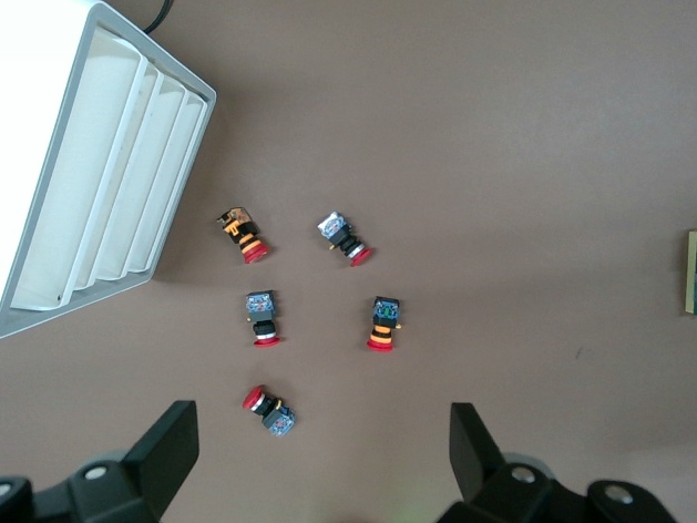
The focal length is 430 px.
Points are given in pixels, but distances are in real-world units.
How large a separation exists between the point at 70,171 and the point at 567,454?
30.23 inches

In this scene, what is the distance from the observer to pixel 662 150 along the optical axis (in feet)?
2.00

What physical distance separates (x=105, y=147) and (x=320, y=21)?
1.136 ft

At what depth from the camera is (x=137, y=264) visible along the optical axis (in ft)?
1.93

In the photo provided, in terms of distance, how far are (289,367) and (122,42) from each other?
467 millimetres

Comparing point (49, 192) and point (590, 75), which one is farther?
point (590, 75)

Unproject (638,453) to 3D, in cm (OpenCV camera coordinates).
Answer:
(46.3, 30.7, 67.4)

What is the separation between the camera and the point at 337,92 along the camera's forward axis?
0.60 meters

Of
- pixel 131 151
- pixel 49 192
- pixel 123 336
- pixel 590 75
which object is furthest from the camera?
pixel 123 336

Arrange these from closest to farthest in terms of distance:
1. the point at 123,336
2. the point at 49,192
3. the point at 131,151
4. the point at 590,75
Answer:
the point at 49,192, the point at 131,151, the point at 590,75, the point at 123,336

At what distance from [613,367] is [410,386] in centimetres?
31.4

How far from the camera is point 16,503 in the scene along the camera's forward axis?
0.313ft

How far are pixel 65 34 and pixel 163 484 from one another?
340 mm

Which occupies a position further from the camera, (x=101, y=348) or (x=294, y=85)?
(x=101, y=348)

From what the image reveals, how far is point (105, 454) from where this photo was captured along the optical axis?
678mm

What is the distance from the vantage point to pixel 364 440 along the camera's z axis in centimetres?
67.3

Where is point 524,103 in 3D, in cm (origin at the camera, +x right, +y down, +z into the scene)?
(24.7, -22.2, 60.1)

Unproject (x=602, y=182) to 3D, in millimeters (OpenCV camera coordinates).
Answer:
(366, -114, 615)

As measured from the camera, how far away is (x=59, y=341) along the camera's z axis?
25.68 inches

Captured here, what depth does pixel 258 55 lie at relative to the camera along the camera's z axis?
59.4 centimetres

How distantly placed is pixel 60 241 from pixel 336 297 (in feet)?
1.18

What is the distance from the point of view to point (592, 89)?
0.60 meters
